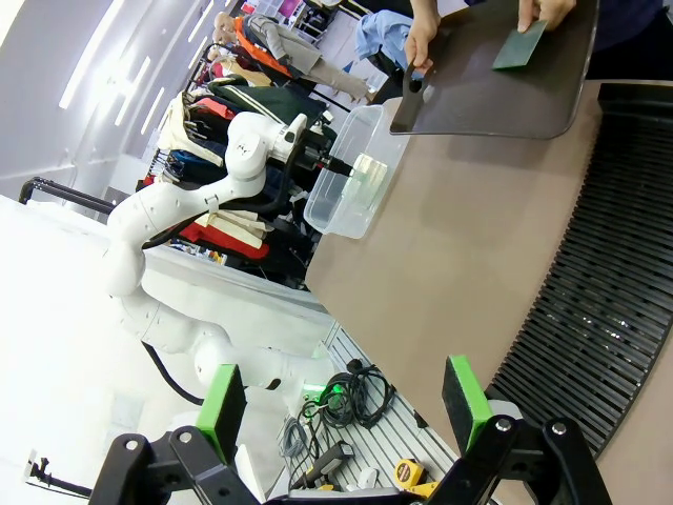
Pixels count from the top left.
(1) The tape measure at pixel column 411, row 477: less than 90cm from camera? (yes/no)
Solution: Yes.
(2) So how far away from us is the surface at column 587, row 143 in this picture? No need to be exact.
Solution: 43cm.
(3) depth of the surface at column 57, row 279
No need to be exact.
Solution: 159cm.
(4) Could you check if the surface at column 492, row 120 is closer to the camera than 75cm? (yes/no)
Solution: Yes.
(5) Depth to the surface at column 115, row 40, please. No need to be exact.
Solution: 285cm.
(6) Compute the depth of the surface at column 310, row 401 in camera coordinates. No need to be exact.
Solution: 98cm.
